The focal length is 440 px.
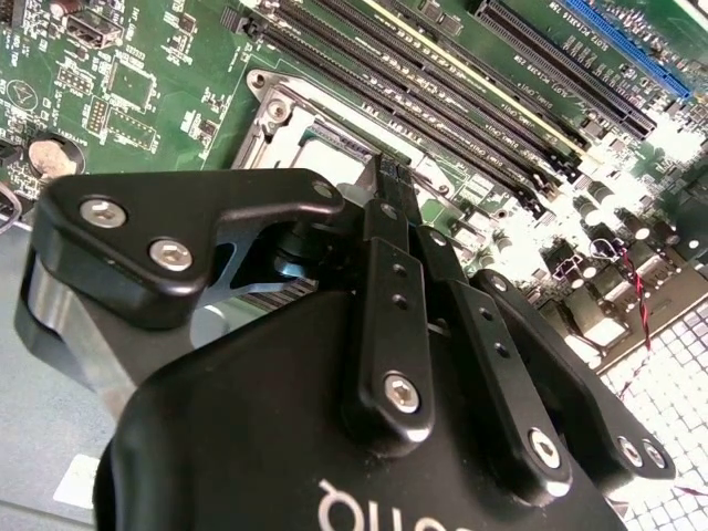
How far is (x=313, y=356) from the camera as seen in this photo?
0.252ft

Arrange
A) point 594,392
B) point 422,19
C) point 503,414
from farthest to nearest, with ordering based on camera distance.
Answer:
point 422,19
point 594,392
point 503,414

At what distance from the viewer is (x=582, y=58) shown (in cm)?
17.2

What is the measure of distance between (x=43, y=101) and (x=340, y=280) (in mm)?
167

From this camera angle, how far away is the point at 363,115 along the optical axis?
188 millimetres

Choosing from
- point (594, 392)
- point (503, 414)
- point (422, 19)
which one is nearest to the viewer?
point (503, 414)

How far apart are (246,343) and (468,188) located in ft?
0.526

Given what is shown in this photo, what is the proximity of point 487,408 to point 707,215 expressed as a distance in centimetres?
18.9

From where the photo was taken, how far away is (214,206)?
0.091 meters

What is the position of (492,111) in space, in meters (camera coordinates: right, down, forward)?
(0.058, -0.063, 0.180)

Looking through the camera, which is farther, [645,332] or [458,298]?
[645,332]

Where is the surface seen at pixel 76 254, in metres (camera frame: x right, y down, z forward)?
(-0.044, -0.001, 0.069)

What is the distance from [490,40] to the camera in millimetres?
169

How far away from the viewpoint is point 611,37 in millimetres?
161

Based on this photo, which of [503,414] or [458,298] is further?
[458,298]

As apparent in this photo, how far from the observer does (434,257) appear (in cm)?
12.3

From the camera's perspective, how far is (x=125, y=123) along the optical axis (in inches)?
7.59

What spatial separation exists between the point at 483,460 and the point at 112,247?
2.79 inches

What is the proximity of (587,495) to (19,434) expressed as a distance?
180 millimetres

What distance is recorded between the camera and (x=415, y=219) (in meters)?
0.140

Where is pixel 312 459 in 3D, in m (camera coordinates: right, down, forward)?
(-0.005, 0.027, 0.060)

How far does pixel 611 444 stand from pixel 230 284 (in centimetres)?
8.9

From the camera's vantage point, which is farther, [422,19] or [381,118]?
[381,118]
